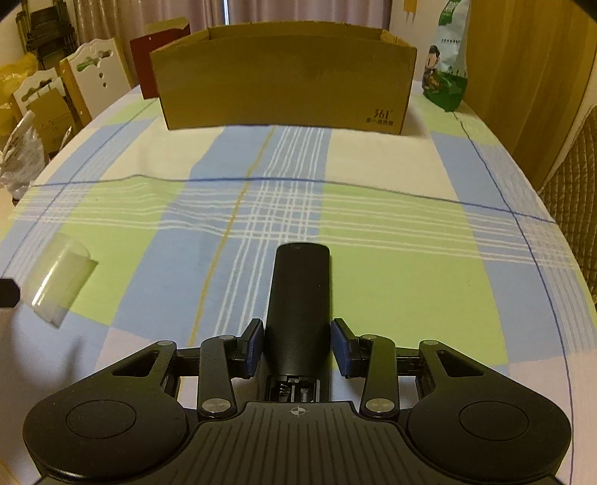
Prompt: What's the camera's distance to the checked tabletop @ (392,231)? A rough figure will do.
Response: 9 inches

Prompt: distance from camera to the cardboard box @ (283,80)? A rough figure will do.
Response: 11 inches

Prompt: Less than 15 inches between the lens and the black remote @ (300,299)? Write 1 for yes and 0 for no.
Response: 1

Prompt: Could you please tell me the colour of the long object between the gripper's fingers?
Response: It is black.

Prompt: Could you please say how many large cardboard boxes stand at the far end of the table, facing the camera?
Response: Just one.

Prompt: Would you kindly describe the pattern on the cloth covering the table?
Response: It has a checked pattern of blue, green and pale blocks crossed by thin lines.

